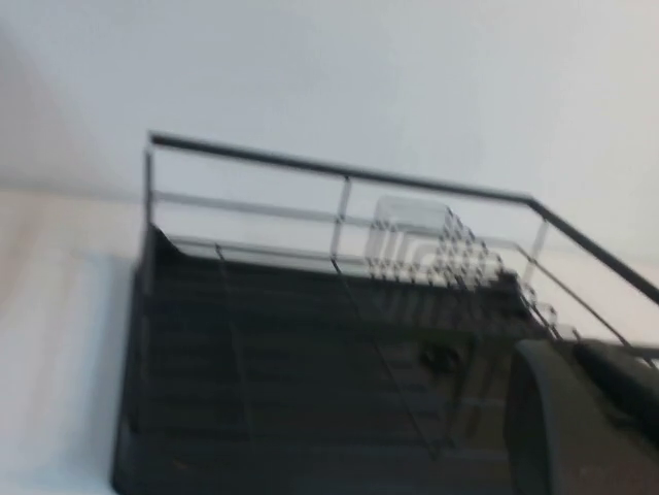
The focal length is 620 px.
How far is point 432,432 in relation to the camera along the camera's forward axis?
45.1cm

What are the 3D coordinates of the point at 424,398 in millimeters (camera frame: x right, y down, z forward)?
(79, 111, 488)

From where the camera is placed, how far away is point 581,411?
0.276 feet

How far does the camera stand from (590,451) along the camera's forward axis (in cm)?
7.3

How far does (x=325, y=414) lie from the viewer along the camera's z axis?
44.7cm

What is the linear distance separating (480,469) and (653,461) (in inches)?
14.83

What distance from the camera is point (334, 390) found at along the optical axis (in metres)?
0.477

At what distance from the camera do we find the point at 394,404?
1.549 ft

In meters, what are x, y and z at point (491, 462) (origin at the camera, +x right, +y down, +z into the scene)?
(0.116, 0.142, 0.430)

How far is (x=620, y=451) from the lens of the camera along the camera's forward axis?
0.073 metres

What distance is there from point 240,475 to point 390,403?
136mm

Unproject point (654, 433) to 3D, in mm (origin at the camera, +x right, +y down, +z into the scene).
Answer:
(42, 22, 79)

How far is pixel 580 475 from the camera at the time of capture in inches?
2.60

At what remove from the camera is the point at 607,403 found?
0.089 m
